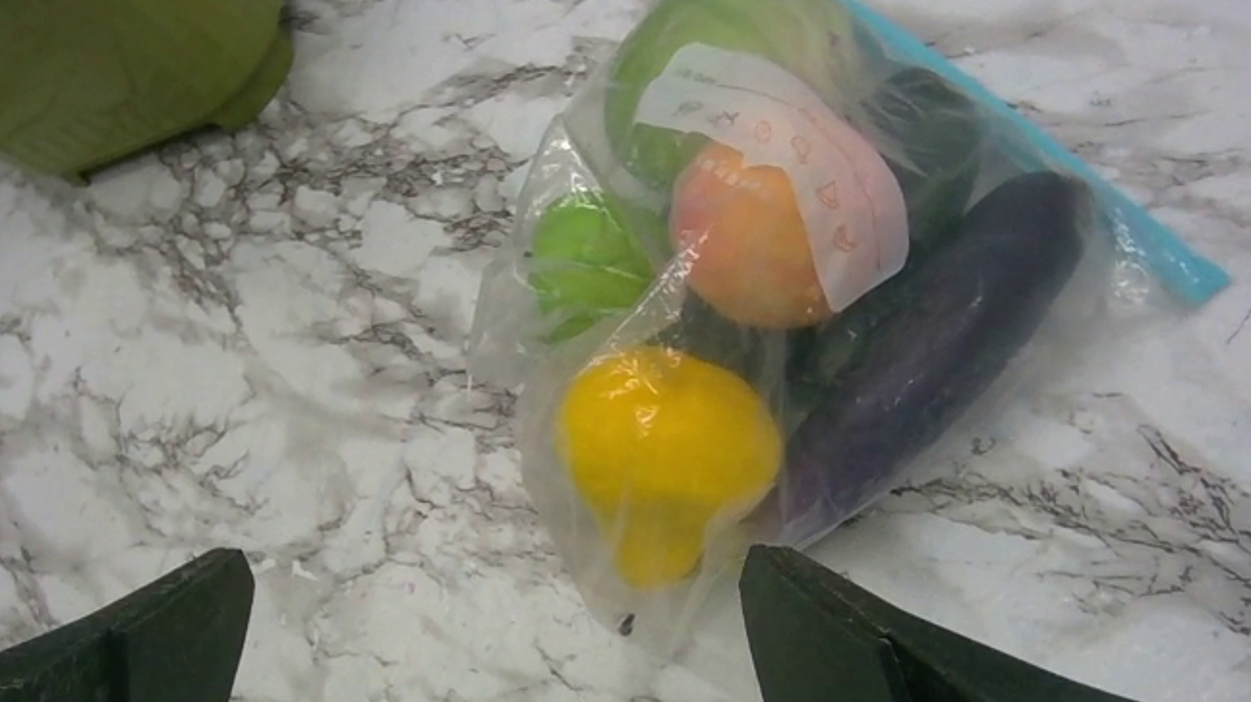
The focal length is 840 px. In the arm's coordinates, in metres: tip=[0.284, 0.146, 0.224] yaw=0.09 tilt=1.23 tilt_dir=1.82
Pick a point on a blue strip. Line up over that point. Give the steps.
Blue strip: pixel (1182, 267)
Where the gripper would land: (734, 656)
Offset right in the picture ≈ 0.175 m
Offset up in the picture ≈ 0.129 m
Picture right, in the arm's axes = (cos(yaw), sin(yaw)) = (cos(0.09), sin(0.09)) = (0.996, 0.090)
Picture up, in the arm's axes = (-sin(yaw), cos(yaw)) = (-0.090, 0.996)
Move = offset right × picture right + offset up × picture up = 0.175 × (0.996, 0.090) + 0.129 × (-0.090, 0.996) = (0.163, 0.144) m
New position = tip + move = (0.284, 0.146) + (0.163, 0.144) = (0.447, 0.290) m
Distance to move = √(0.163² + 0.144²) = 0.217 m
Lined up to begin with (within 0.02 m)? 0.217 ≥ 0.02, so no
